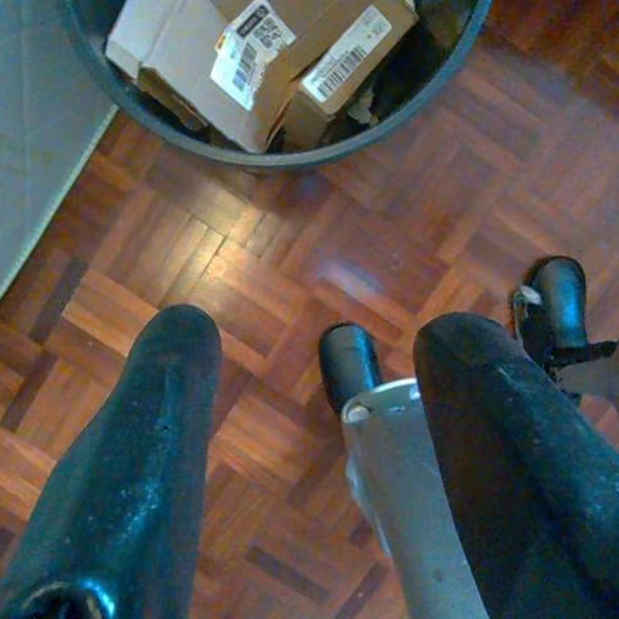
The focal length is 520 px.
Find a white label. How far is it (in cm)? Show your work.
Pixel: (257, 35)
Endpoints: (224, 34), (268, 62)
Size in pixels = √((268 - 224)² + (62 - 34)²) = 52 px
Physical size ≈ 4.5 cm
Distance = focal length × physical size / size in pixels = 520 × 4.5 / 52 = 45.0 cm
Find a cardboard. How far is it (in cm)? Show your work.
Pixel: (386, 19)
Endpoints: (324, 55), (360, 84)
Size in pixels = √((360 - 324)² + (84 - 55)²) = 46 px
Physical size ≈ 3.9 cm
Distance = focal length × physical size / size in pixels = 520 × 3.9 / 46 = 44.1 cm
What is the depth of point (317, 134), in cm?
48.7
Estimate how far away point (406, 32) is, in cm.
44.8
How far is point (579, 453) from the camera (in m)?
0.062
